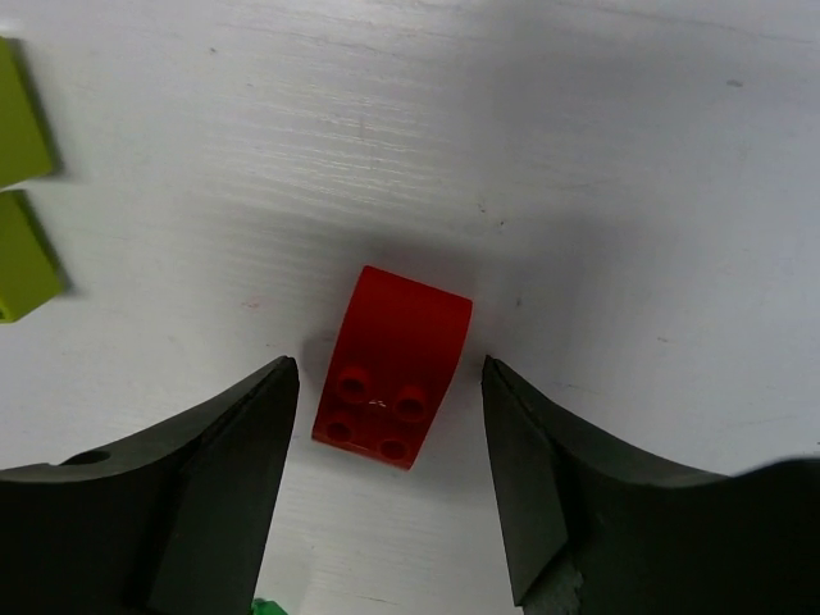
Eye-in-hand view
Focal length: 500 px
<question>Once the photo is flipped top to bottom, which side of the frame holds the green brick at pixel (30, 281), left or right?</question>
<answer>Left.</answer>
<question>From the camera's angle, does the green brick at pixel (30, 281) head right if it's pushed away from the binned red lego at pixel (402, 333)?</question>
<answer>No.</answer>
